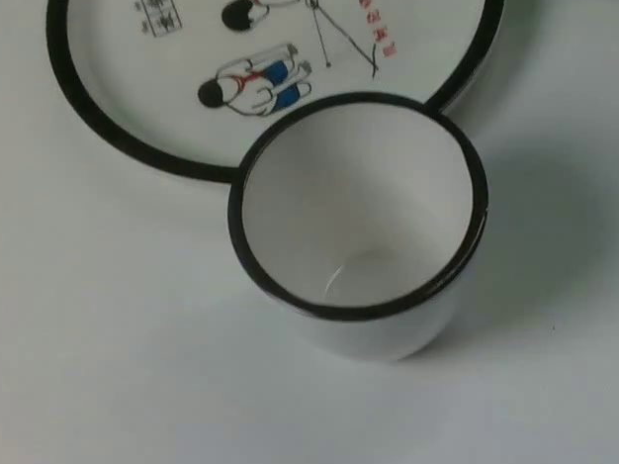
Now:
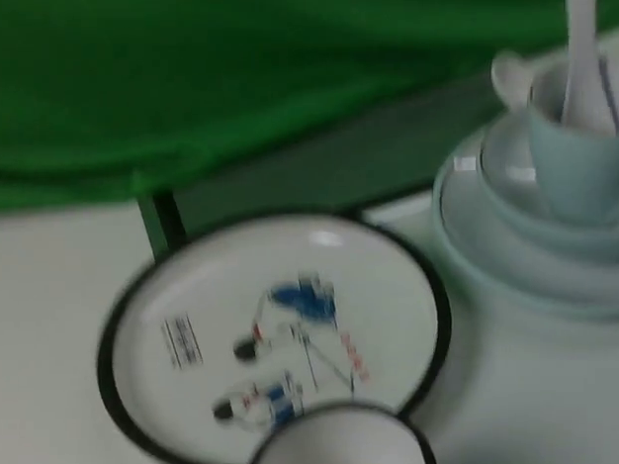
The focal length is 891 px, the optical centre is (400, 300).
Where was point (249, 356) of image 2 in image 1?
[241, 23]
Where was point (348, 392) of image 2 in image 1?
[369, 71]
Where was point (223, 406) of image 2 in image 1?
[210, 88]
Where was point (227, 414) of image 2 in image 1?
[215, 98]
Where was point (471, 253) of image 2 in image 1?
out of view
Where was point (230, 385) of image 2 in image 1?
[218, 61]
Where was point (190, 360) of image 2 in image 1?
[166, 28]
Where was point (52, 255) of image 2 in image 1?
out of view
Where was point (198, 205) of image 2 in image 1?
out of view
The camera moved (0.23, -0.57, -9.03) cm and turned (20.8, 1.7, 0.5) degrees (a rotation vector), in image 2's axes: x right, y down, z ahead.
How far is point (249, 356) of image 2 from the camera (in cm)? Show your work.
Match in image 1: (241, 23)
Lens distortion: small
With the camera's turn undone = (241, 23) rotated by (-20.8, -1.7, -0.5) degrees = (220, 356)
Parallax in x = 220 - 249 = -29 px
Pixels from centre = 220 - 400 = -180 px
Depth = (focal length * move right - pixels from centre * move ahead) / parallax = (891 * 0.23 - (-180) * (-9.03)) / (-29) = (204.93 - 1625.4) / (-29) = -1420.47 / (-29) = 49.0 cm
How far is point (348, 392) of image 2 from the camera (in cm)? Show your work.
Match in image 1: (369, 71)
Lens distortion: small
With the camera's turn undone = (369, 71) rotated by (-20.8, -1.7, -0.5) degrees = (343, 400)
Parallax in y = 400 - 392 = 8 px, too small to triangulate
Estimated depth ≈ 47.0 cm
